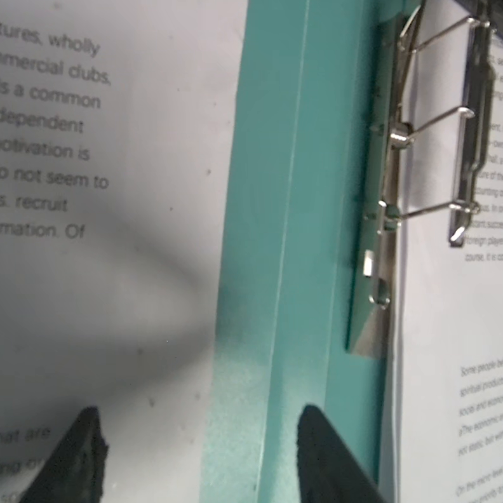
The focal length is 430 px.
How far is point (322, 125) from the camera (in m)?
0.125
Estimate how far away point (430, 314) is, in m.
0.147
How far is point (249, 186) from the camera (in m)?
0.116
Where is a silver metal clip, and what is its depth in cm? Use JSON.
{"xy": [394, 133], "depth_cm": 12.8}
